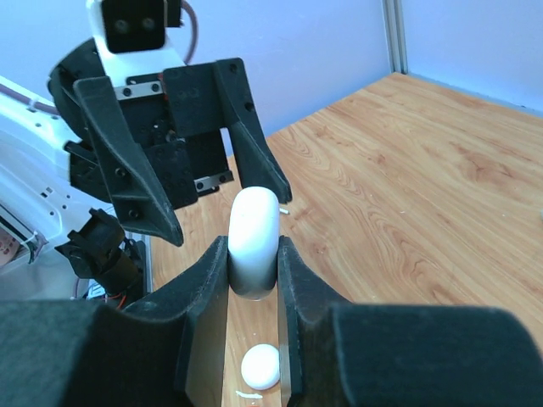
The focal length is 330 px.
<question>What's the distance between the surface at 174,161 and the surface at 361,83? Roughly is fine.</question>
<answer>My estimate is 30 in.</answer>
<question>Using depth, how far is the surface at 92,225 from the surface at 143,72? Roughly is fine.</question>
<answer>Around 13 in.</answer>
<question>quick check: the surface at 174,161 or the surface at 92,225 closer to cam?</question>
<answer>the surface at 174,161</answer>
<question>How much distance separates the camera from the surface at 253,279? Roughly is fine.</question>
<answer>Somewhere near 5 in.</answer>
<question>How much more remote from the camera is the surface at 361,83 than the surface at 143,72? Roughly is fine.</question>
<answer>Roughly 25 in farther from the camera.</answer>
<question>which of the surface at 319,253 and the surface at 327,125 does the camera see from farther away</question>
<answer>the surface at 327,125</answer>
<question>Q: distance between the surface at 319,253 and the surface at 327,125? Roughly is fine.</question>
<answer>~15 in</answer>
